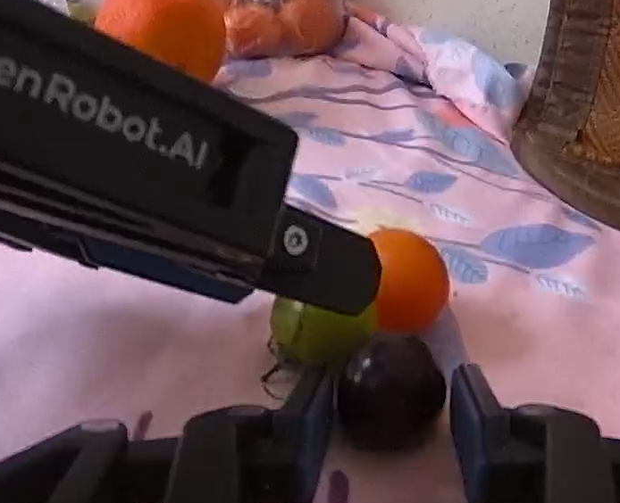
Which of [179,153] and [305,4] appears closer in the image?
[179,153]

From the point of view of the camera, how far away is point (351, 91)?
14.29 inches

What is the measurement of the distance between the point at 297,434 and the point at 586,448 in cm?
4.3

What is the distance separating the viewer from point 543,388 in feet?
0.595

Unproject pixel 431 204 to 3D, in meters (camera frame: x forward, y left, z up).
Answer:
(0.266, -0.049, 0.019)

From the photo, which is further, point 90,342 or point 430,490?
point 90,342

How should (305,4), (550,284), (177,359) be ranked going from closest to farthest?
1. (177,359)
2. (550,284)
3. (305,4)

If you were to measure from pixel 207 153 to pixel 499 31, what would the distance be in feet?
1.116

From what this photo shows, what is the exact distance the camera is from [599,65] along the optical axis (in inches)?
13.19

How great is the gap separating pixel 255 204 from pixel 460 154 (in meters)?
0.235

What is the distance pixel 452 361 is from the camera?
0.618 ft

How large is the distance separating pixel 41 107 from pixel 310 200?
0.608 feet

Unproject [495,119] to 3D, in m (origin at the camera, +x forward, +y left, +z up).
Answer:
(0.342, -0.098, 0.070)

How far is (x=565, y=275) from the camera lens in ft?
0.755

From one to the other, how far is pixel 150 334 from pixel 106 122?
0.119 meters

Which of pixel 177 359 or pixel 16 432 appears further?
pixel 177 359

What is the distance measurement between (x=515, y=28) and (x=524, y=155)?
10.4 cm

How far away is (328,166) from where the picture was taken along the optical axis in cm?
28.1

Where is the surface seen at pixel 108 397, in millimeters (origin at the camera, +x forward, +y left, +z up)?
(167, 53, -38)

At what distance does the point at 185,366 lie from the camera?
0.178 m

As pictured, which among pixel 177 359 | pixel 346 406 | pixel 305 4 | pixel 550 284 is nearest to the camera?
pixel 346 406

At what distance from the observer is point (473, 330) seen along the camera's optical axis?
0.201 m

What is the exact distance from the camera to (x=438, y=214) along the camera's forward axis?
0.849 feet
